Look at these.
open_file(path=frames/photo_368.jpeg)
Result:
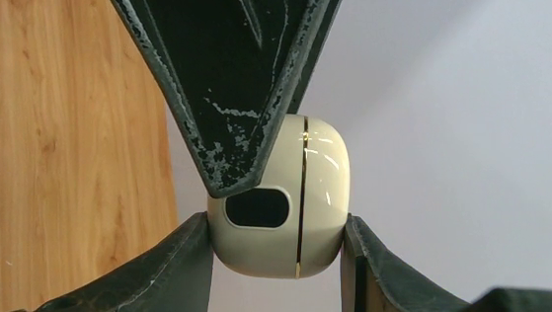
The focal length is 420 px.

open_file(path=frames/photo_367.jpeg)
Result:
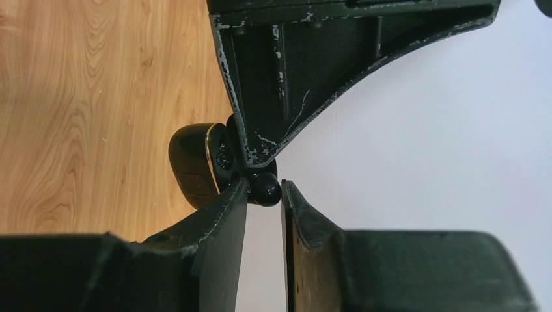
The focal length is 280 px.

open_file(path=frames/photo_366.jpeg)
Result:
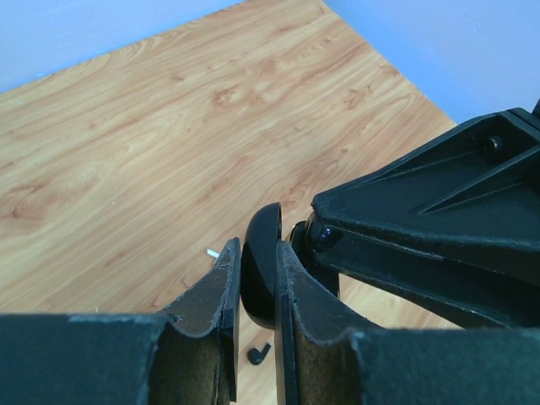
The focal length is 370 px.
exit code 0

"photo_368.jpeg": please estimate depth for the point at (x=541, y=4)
~55.6 cm.
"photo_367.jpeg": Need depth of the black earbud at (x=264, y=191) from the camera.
~14.7 cm.
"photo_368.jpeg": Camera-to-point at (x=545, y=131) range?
~52.3 cm.
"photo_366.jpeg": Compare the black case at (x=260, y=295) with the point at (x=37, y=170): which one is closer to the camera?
The black case at (x=260, y=295).
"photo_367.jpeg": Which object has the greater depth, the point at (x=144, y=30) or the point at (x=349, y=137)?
The point at (x=349, y=137).
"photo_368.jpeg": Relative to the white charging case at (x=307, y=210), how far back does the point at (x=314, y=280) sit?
~47.2 cm.
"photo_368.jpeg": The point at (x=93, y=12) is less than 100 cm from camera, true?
Yes.
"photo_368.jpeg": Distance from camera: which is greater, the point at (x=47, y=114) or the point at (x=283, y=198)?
The point at (x=47, y=114).
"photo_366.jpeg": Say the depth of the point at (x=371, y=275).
~14.6 cm.
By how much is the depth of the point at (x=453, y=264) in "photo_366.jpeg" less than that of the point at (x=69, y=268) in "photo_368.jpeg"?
33.5 cm.
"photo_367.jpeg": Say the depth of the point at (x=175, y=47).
~49.7 cm.
